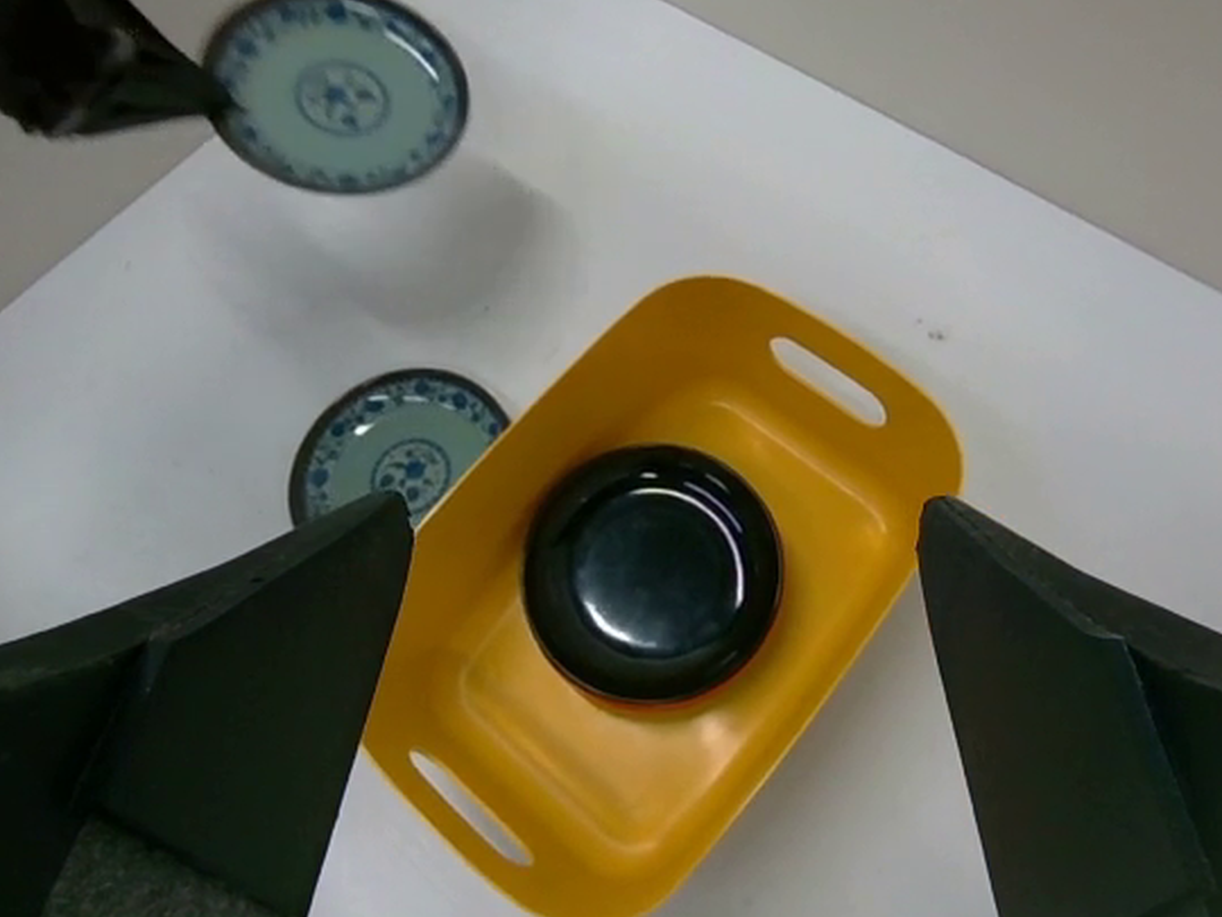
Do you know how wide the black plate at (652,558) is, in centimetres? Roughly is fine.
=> Best guess: 15 centimetres.
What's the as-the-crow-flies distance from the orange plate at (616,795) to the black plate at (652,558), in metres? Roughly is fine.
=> 0.13 metres or so.
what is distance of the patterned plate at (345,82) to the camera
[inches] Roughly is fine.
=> It's 21 inches away.
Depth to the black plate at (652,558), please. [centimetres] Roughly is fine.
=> Somewhere near 51 centimetres.
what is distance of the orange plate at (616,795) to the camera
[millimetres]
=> Close to 497 millimetres.
